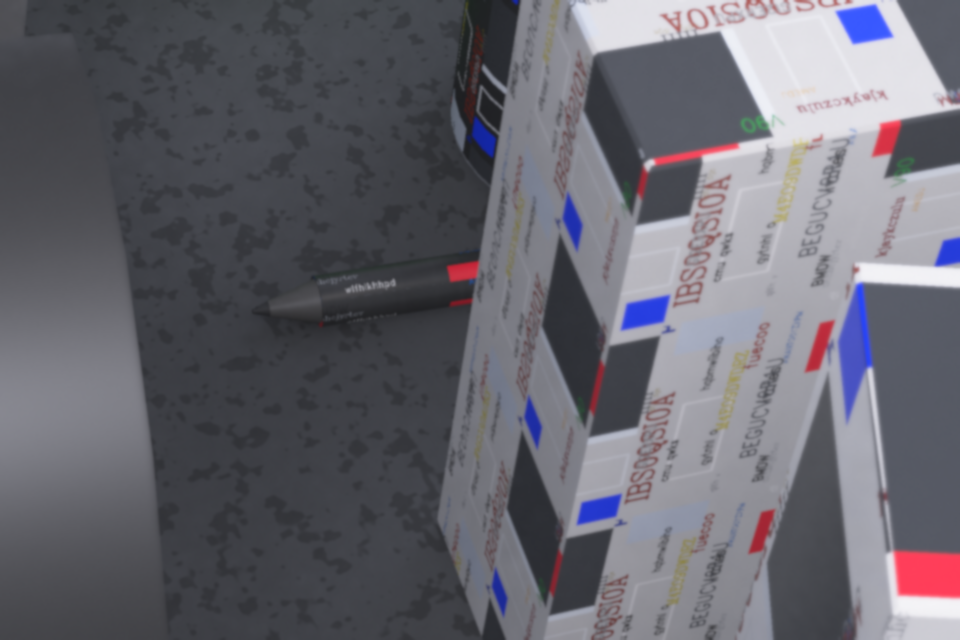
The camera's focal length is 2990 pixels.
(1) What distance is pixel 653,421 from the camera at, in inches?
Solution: About 23.1 inches.
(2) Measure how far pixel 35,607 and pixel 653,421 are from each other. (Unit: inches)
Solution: About 11.8 inches.
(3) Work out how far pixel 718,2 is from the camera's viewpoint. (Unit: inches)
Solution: About 21.6 inches.
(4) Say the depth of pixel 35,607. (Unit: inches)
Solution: About 11.7 inches.
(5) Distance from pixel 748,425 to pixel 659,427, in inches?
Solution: About 0.8 inches.
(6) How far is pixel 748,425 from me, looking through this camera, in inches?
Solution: About 23.6 inches.
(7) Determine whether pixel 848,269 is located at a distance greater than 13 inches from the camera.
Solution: Yes.
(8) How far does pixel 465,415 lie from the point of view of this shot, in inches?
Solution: About 26.3 inches.
